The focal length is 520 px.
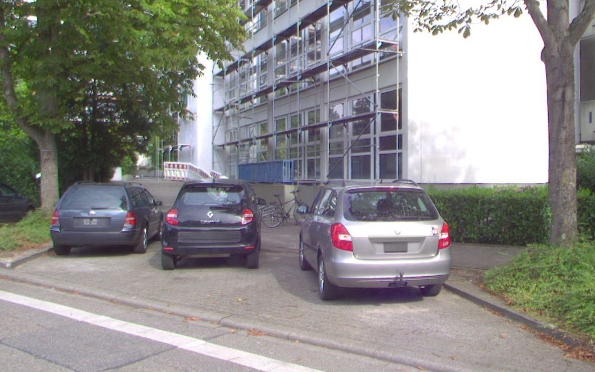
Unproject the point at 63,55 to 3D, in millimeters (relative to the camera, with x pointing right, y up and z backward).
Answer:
(-6659, 3647, -15810)

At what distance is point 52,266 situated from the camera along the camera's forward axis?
9.72 meters

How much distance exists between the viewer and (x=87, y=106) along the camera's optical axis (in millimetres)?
20936

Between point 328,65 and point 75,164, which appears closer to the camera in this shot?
point 328,65

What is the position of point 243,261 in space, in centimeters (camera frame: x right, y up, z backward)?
(-102, -141, -1031)

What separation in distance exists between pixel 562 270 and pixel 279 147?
18997 millimetres

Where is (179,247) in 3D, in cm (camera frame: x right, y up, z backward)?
(-193, -99, -895)

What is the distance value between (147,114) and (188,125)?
1428cm

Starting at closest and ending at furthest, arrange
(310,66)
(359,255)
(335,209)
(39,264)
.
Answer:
1. (359,255)
2. (335,209)
3. (39,264)
4. (310,66)

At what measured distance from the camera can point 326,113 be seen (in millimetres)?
19993

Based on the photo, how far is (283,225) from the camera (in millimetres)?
16872

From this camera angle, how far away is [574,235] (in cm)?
632

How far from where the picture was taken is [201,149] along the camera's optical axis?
103 ft

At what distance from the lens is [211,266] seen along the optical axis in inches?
379

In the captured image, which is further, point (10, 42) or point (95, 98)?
point (95, 98)

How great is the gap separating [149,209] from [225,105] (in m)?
20.5

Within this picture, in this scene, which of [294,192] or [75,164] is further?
[75,164]

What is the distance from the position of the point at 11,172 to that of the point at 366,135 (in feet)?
57.7

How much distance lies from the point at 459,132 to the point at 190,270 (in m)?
9.93

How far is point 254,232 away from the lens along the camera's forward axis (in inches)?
357

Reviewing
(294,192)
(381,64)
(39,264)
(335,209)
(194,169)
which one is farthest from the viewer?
(194,169)

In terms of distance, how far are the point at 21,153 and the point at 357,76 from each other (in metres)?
17.2

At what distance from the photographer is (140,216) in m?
11.1
